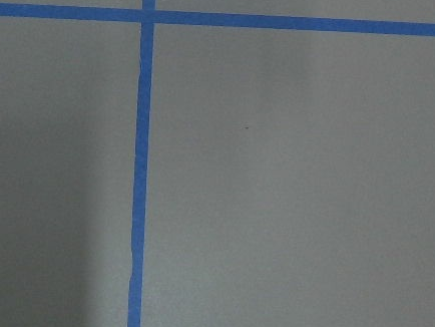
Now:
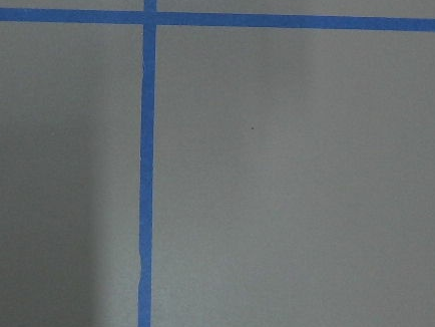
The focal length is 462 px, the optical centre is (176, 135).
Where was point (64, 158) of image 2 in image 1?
[59, 154]
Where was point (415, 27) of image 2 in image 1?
[411, 32]
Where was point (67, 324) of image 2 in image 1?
[58, 318]
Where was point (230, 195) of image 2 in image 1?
[223, 194]
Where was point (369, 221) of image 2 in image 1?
[361, 223]
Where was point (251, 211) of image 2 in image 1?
[243, 210]
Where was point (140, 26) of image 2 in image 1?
[138, 24]
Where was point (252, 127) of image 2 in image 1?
[246, 128]
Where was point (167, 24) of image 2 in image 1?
[166, 23]
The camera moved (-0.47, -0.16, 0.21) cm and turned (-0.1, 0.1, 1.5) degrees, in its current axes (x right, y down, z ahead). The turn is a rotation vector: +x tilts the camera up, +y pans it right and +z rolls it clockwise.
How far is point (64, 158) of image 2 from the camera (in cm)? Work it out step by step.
Match in image 1: (59, 154)
Lens distortion: small
Without the rotation = (59, 154) rotated by (0.1, -0.1, -1.5) degrees = (59, 156)
Shift in x = 59 − 64 = -5 px, too small to triangulate
Estimated depth ≈ 35.5 cm
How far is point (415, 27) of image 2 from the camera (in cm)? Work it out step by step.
Match in image 1: (411, 32)
Lens distortion: small
Without the rotation = (411, 32) rotated by (0.1, -0.1, -1.5) degrees = (407, 25)
Shift in x = 407 − 415 = -8 px, too small to triangulate
Estimated depth ≈ 35.8 cm
